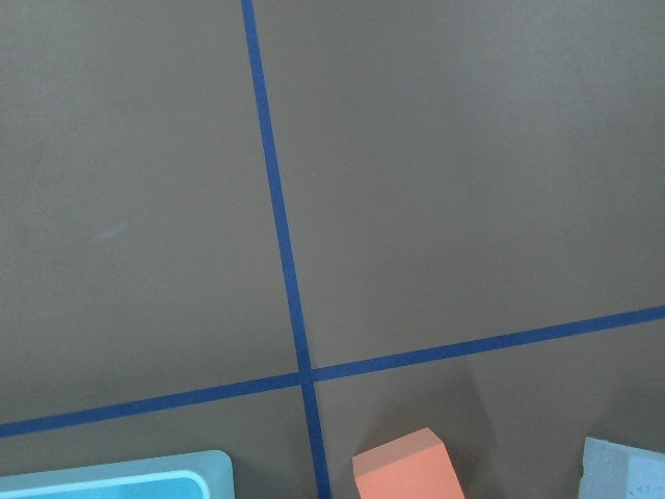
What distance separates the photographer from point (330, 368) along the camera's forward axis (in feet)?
1.272

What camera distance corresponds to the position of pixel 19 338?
0.386 meters

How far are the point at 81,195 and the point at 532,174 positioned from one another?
0.368 meters

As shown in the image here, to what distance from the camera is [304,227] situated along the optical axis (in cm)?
40.8

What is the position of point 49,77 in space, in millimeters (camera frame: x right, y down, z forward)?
(-277, -145, 426)

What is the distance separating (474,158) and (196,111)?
0.769ft

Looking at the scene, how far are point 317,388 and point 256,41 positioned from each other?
0.967 ft

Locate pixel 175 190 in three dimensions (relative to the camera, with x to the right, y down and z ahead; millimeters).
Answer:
(-163, -47, 410)

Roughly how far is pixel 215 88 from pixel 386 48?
14.9 cm

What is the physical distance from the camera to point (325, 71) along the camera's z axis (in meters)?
0.433

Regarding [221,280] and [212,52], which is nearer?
[221,280]

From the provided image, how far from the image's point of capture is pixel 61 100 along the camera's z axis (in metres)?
0.422

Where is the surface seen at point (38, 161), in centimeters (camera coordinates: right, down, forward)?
(-27.6, -7.1, 41.2)

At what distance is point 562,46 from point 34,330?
1.609 ft

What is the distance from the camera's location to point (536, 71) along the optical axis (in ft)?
1.437

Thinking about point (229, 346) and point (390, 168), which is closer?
point (229, 346)

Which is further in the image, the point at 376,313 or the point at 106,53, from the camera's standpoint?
the point at 106,53

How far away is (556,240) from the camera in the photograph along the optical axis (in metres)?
0.411

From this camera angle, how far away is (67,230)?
0.402 metres

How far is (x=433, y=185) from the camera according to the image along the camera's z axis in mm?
417

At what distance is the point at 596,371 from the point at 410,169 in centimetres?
21.6
